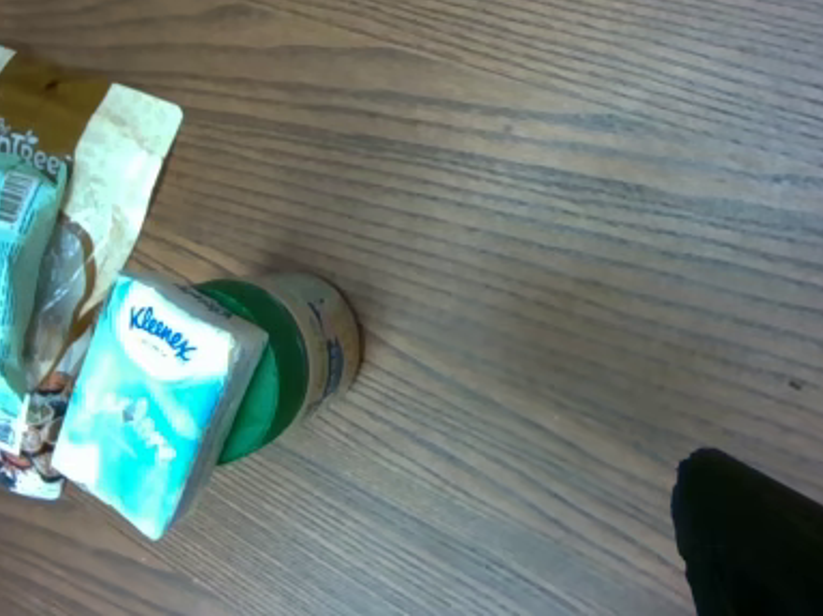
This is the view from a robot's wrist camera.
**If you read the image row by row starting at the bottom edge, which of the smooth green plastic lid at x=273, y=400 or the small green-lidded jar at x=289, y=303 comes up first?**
the smooth green plastic lid

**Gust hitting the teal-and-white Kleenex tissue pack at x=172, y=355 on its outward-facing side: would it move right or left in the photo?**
right

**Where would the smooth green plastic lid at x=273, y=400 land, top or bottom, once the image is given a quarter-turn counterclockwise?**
bottom

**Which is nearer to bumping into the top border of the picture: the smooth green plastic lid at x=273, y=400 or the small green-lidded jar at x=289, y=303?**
the small green-lidded jar

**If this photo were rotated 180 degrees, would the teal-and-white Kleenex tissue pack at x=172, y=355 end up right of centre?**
yes

